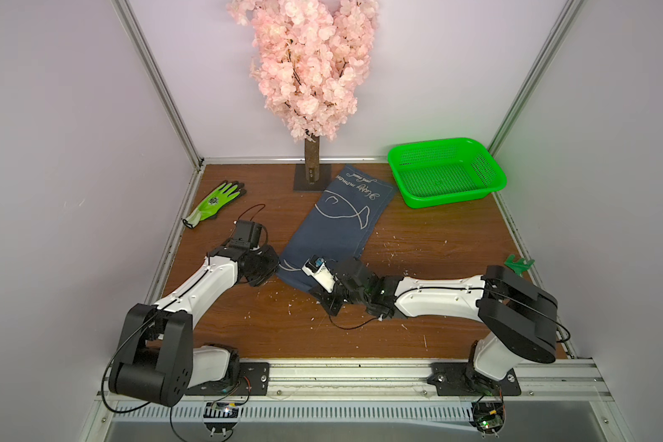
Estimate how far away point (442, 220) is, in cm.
105.5
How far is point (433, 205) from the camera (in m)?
1.074
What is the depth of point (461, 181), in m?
1.158
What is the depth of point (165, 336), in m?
0.424
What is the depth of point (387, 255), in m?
0.968
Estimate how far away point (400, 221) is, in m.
1.046
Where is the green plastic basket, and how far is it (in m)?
(442, 172), 1.190 m
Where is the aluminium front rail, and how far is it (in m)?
(400, 381), 0.760 m
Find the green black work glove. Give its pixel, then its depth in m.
(229, 190), 1.115 m
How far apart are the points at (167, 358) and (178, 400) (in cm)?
7.3
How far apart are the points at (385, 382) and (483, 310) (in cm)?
43.6
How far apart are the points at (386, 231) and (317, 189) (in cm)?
29.9
